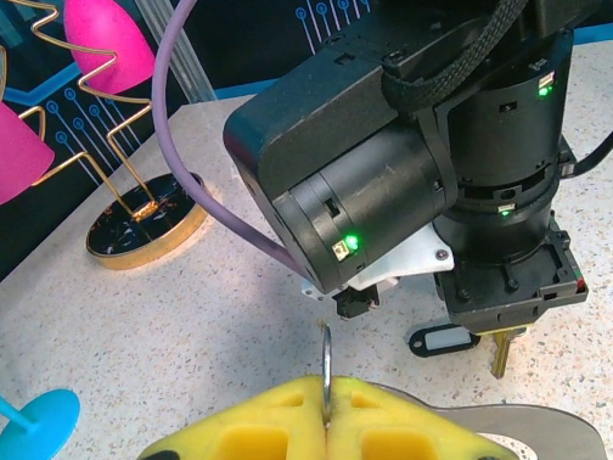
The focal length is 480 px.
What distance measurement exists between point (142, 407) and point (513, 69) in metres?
0.350

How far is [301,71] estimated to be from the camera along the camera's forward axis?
15.7 cm

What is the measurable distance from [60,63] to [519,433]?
733 millimetres

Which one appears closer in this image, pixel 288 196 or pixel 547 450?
pixel 288 196

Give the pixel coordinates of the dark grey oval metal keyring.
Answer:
[540, 424]

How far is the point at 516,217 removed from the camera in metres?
0.198

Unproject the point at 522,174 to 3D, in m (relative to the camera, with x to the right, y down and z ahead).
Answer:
(0.084, -0.022, 0.181)

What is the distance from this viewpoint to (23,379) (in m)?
0.449

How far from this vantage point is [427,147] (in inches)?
6.01

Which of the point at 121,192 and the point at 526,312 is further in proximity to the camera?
the point at 121,192

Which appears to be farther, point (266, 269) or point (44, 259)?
point (44, 259)

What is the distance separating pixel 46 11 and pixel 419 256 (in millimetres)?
690

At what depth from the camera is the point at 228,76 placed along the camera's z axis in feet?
2.897

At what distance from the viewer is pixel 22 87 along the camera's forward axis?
647 millimetres

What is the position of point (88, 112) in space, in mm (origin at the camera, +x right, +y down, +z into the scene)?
(-332, -178, 726)

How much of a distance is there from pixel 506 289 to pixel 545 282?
18 mm

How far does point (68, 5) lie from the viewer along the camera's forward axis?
492 millimetres

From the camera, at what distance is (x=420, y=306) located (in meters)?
0.352
